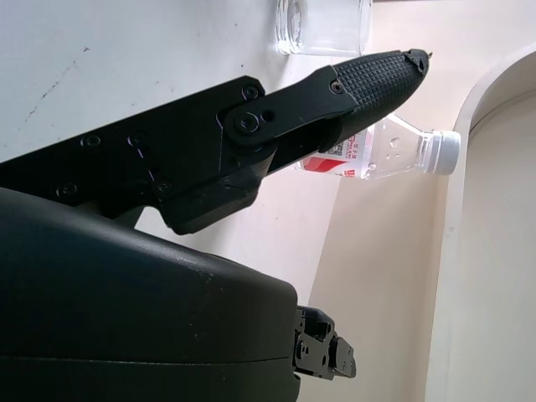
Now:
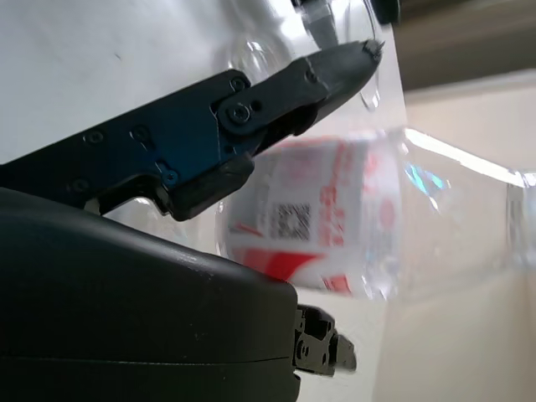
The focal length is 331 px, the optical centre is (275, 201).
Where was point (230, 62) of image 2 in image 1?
[282, 9]
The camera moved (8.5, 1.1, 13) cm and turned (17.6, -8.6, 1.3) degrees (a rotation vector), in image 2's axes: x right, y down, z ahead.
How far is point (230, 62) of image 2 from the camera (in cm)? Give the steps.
Same point in image 1: (282, 9)
Lens distortion: small
Corrected for the turn = (282, 9) rotated by (-17.6, 8.6, -1.3) degrees = (326, 126)
Disparity in x = 326 − 230 = 96 px
Pixels from centre = 326 − 275 = 51 px
Depth = (focal length × move right − pixels from centre × move ahead) / disparity = (331 × 8.5 − 51 × 13) / 96 = (2813.5 − 663) / 96 = 2150.5 / 96 = 22.4 cm
